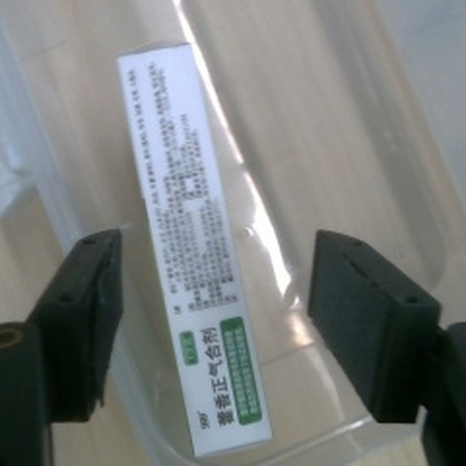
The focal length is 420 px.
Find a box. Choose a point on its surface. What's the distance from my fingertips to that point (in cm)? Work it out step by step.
Where the fingertips would meet: at (211, 257), depth ≈ 11.2 cm
Box: at (195, 253), depth ≈ 14.5 cm
Ahead = object depth - fingertip depth = 14.5 - 11.2 = 3.3 cm
Right of the fingertips ≈ -0.3 cm
Down from the fingertips ≈ 0.1 cm
Straight-line distance = sqrt(ahead^2 + right^2 + down^2) = sqrt(3.3^2 + (-0.3)^2 + 0.1^2) = 3.3 cm
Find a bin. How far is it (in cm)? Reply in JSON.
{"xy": [367, 125], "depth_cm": 24.6}
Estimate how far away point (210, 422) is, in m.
0.14
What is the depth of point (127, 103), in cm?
14.7
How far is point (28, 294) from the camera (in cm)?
23.9
